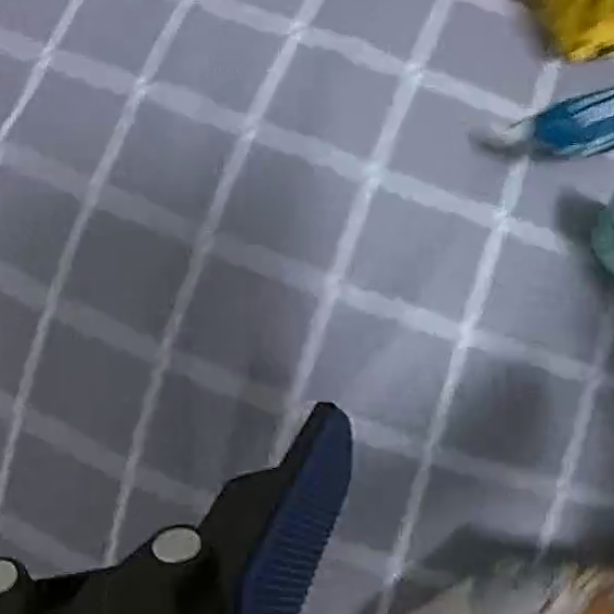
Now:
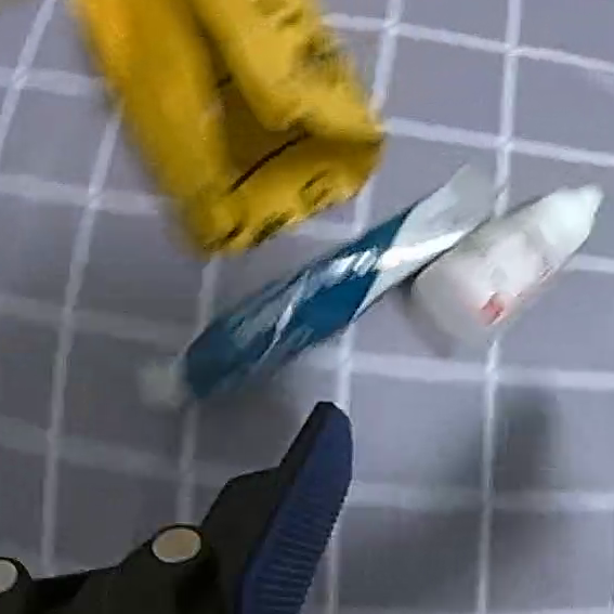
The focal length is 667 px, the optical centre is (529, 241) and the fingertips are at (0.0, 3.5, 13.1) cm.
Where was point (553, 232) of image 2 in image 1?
out of view
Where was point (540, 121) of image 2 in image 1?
out of view
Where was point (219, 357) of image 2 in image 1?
[564, 128]
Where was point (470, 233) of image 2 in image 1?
out of view
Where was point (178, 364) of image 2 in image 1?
[524, 126]
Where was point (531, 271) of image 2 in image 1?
out of view
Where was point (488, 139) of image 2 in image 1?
out of view
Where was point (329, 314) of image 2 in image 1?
out of view
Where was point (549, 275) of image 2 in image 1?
out of view
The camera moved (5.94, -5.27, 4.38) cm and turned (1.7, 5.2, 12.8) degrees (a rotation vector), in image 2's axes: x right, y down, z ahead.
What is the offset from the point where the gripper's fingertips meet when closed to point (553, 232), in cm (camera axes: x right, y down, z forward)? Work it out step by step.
Match in image 1: out of view, so can't triangulate
Depth by eye ≈ 17.0 cm
Right of the camera = (x − centre x) × depth ÷ focal length = (553 − 529) × 17.0 ÷ 667 = 0.6 cm
Down from the camera = (y − centre y) × depth ÷ focal length = (232 − 241) × 17.0 ÷ 667 = -0.2 cm
Offset = (right, down, depth) − fingertips = (0.6, -0.2, 17.0) − (0.0, 3.5, 13.1) = (0.6, -3.7, 3.9) cm
Would the fingertips close on that exact spot? no
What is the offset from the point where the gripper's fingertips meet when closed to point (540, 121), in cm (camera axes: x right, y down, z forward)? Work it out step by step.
Match in image 1: out of view, so can't triangulate
Depth by eye ≈ 19.9 cm
Right of the camera = (x − centre x) × depth ÷ focal length = (540 − 529) × 19.9 ÷ 667 = 0.3 cm
Down from the camera = (y − centre y) × depth ÷ focal length = (121 − 241) × 19.9 ÷ 667 = -3.6 cm
Offset = (right, down, depth) − fingertips = (0.3, -3.6, 19.9) − (0.0, 3.5, 13.1) = (0.3, -7.1, 6.8) cm
Would the fingertips close on that exact spot? no
